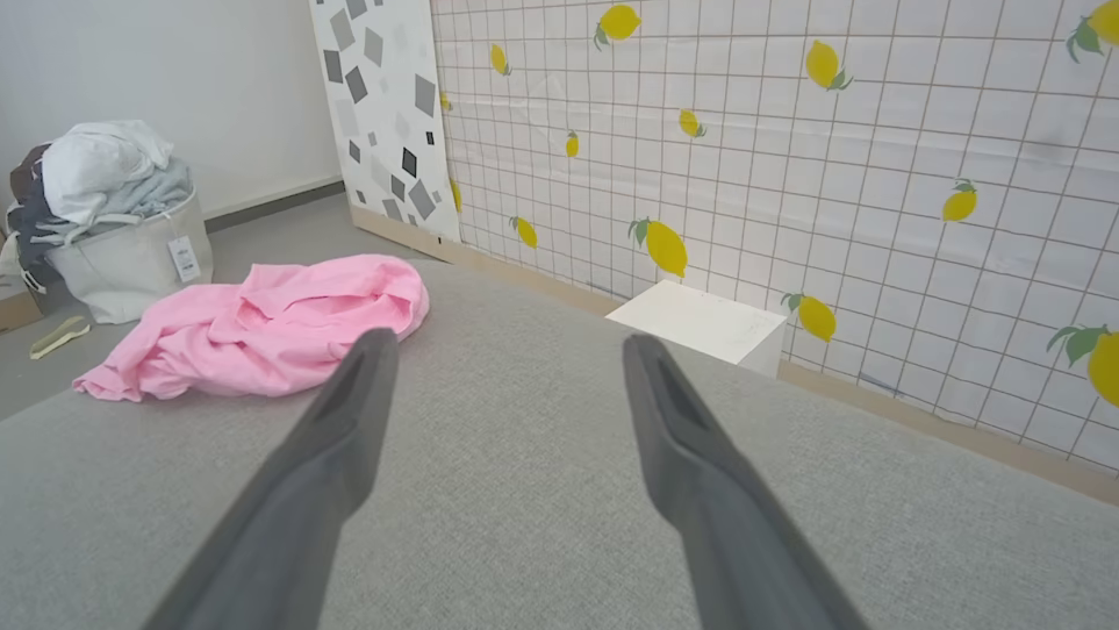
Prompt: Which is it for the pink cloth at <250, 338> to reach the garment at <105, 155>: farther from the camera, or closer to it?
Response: farther

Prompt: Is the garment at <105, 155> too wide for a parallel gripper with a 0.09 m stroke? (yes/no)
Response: Yes

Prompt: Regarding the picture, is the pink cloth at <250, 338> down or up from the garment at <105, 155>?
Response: down

